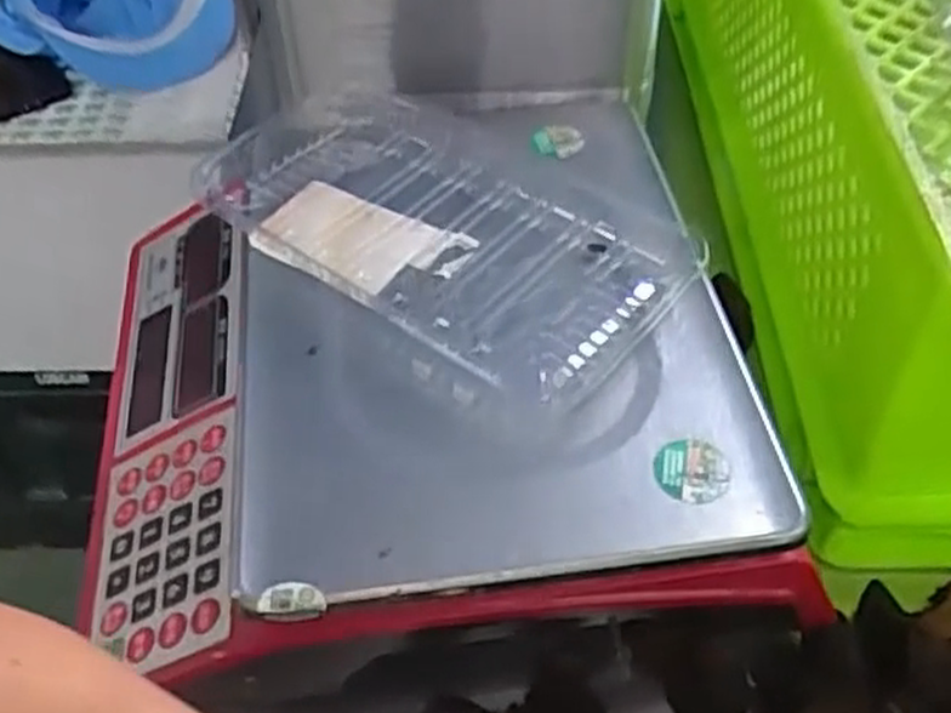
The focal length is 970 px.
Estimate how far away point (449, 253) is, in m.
0.470
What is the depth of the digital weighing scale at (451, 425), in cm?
46.7
